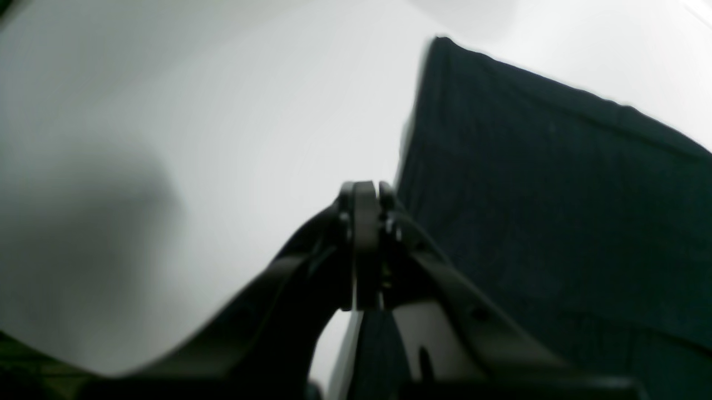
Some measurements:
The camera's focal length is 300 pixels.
What's the straight distance from point [109, 185] over to point [466, 56]? (in cm) Say it as you would aloud.
Answer:
Thirty-six centimetres
Q: distance between point [598, 234] and point [365, 157]? (in cm) Say it as you would aloud.
Answer:
Twenty-two centimetres
What distance separates point [537, 305] from the camera? (in cm) Say it as you would aloud.
Answer:
Twenty-four centimetres
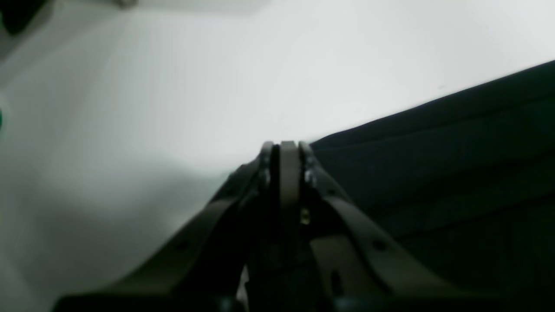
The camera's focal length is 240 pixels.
What's the straight distance from point [466, 93] over to point [289, 48]? (in cm) Say it as you would aloud.
Answer:
Seventeen centimetres
Q: distance between point [212, 40] and point [399, 281]? (in cm) Say it as you would aloud.
Answer:
Twenty-nine centimetres
What distance separates point [382, 134] from the camera? (in cm) Say it as you would aloud.
Answer:
Twenty centimetres
